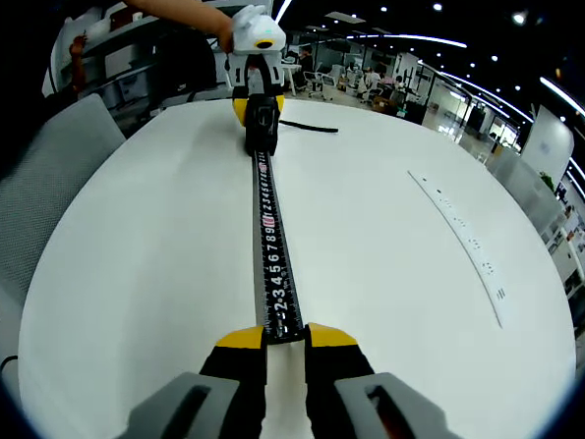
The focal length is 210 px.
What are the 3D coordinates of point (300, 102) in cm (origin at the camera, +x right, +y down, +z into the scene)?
(2.6, -36.5, 57.5)

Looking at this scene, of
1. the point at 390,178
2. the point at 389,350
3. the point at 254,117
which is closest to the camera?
the point at 389,350

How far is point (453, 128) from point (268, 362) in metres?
6.106

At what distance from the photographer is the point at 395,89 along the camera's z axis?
370.5cm

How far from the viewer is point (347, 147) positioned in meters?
0.356

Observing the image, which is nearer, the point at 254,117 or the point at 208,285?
the point at 208,285

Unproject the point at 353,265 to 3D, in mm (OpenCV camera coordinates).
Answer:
(54, 41, 177)

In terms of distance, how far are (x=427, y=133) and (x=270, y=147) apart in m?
0.678

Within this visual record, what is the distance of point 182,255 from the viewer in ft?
0.532

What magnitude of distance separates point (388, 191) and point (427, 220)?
0.226 ft

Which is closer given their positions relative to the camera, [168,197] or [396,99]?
[168,197]

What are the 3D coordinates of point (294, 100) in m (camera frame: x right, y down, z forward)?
(0.008, -0.380, 0.588)

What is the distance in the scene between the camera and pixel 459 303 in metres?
0.151

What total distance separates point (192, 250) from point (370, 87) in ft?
17.740

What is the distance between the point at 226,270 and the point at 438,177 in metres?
0.418

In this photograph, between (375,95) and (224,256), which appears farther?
(375,95)

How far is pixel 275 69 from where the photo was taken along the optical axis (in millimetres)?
276

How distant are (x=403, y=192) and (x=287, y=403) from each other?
0.963ft

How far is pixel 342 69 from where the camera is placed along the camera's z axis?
422.2cm

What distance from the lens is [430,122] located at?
407.3cm

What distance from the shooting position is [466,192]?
1.091 feet

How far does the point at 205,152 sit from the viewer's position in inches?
11.50

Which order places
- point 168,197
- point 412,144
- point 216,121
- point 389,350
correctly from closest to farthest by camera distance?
point 389,350
point 168,197
point 216,121
point 412,144
